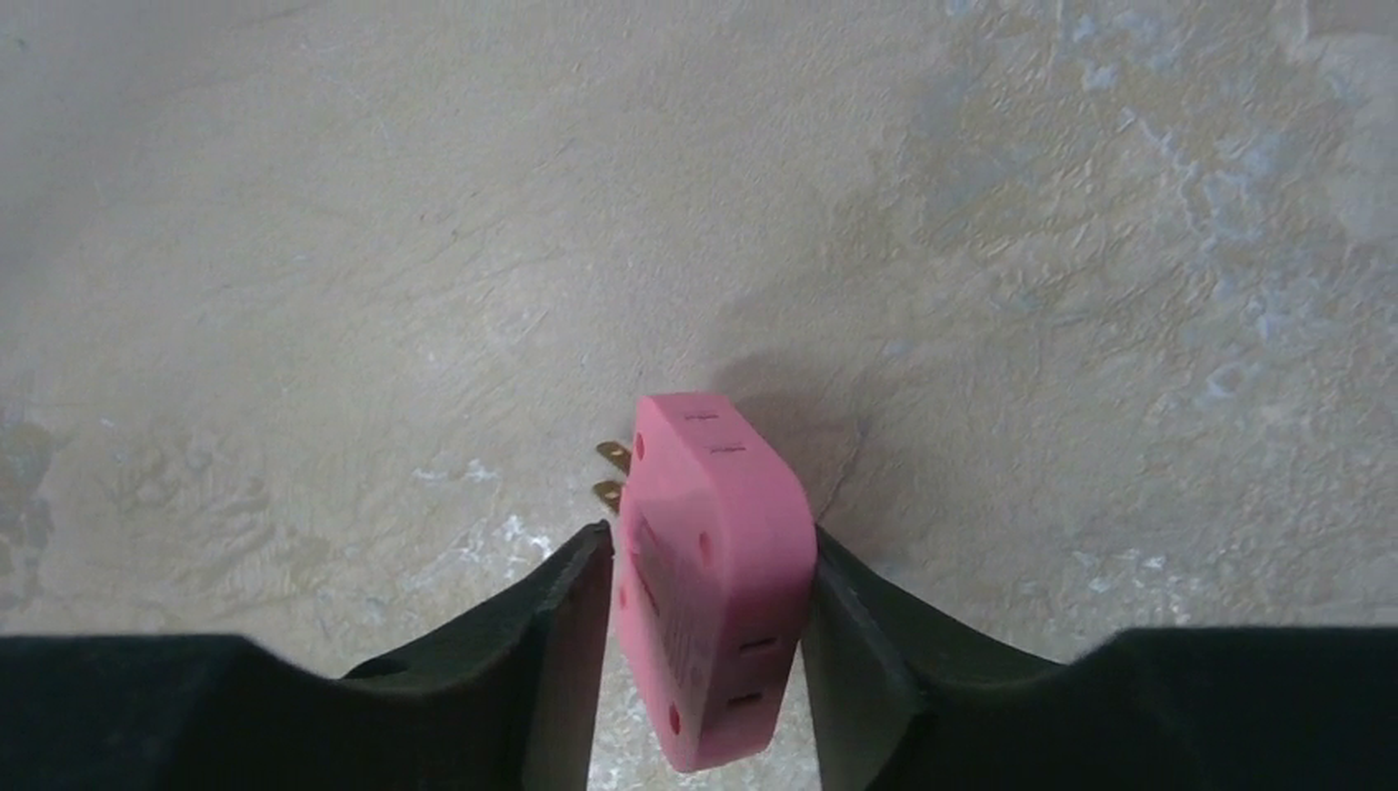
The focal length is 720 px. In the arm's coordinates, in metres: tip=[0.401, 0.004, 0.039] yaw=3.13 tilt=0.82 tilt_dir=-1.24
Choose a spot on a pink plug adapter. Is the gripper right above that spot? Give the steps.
Pink plug adapter: pixel (713, 577)
Going straight down, the gripper lands at: (703, 532)
Offset right in the picture ~ 0.013 m
Offset up in the picture ~ 0.000 m
Picture right, in the arm's axes = (cos(yaw), sin(yaw)) = (cos(3.13), sin(3.13)) = (-1.000, 0.012)
Picture up, in the arm's axes = (-sin(yaw), cos(yaw)) = (-0.012, -1.000)
Move = offset right * picture right + offset up * picture up = 0.013 * (-1.000, 0.012) + 0.000 * (-0.012, -1.000) = (-0.013, 0.000) m
Target = tip + move = (0.401, 0.004) + (-0.013, 0.000) = (0.388, 0.004) m
Distance to move = sqrt((-0.013)**2 + 0.000**2) = 0.013 m
Lined up (within 0.02 m)? 0.013 < 0.02, so yes
